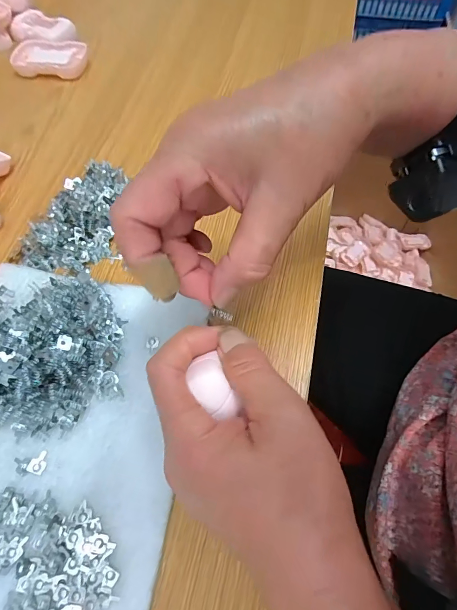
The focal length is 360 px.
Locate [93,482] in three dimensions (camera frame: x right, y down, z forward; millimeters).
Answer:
(-88, 116, 232)

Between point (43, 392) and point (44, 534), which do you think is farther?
point (43, 392)

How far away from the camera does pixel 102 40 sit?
2.265ft

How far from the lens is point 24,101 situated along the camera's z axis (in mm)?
450

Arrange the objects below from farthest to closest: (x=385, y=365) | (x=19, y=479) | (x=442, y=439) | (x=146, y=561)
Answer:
(x=385, y=365) → (x=442, y=439) → (x=19, y=479) → (x=146, y=561)

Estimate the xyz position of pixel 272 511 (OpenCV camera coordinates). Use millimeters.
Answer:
(18, 84, 144)

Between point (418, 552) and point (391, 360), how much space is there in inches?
9.09

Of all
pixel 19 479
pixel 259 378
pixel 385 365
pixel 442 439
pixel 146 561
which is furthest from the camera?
pixel 385 365

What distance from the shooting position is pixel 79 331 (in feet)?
0.86

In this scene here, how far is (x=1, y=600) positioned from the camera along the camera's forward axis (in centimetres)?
20.3

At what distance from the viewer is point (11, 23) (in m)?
0.50

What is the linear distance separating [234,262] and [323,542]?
0.12 m

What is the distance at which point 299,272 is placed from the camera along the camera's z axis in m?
0.31

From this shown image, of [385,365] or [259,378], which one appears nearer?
[259,378]

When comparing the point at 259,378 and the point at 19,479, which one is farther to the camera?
the point at 19,479

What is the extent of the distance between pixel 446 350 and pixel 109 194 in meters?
0.37

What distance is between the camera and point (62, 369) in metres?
0.25

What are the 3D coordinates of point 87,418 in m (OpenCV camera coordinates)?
(-0.099, 0.080, 0.251)

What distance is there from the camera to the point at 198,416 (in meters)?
0.17

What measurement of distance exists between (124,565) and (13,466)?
0.10 metres

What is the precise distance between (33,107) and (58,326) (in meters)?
0.33

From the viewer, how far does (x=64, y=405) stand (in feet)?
0.82

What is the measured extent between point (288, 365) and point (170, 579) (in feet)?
0.52
